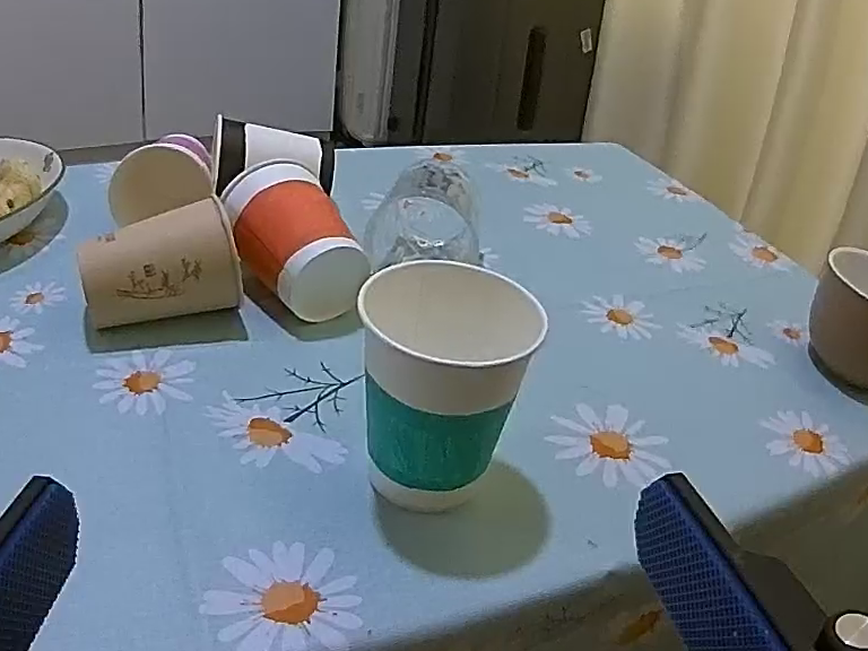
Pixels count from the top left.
Operator: Starting your eye at the brown cup near (172, 265) in the image and moving it to the teal cup near (454, 336), does your gaze move left or right?
Robot: right
Operator: Which direction, left or right as seen by the camera, moves the orange cup near (291, 234) horizontally farther from the teal cup near (454, 336)?
Robot: left
Operator: Would lifting the brown cup near (172, 265) straight up in the picture leave it on the left side of the image?
Robot: yes
